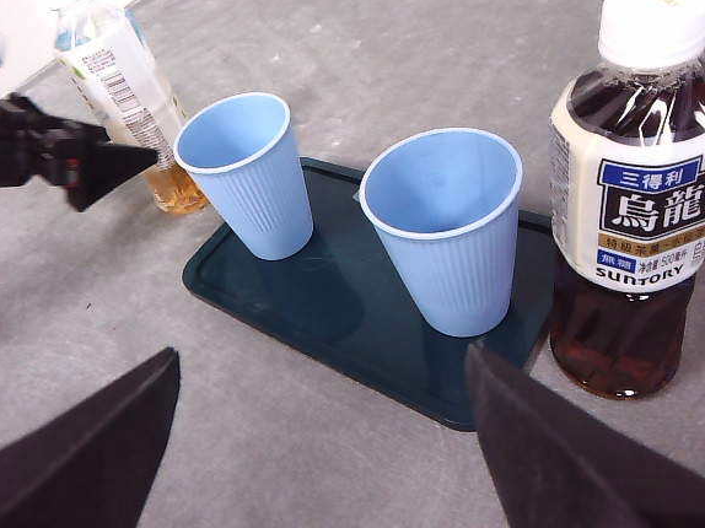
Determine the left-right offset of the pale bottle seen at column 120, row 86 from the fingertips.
13.9 cm left
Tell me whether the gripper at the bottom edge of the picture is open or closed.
The gripper is open.
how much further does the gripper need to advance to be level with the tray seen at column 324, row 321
about 21.4 cm
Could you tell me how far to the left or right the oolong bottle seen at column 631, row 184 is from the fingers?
10.3 cm right
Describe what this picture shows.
Two light blue cups stand on a dark tray on a grey surface, with a bottle of dark tea on the right, another bottle at the upper left, and dark gripper parts at the edges.
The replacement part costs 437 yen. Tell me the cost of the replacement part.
437 yen
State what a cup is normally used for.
A cup is normally used for holding and drinking beverages.
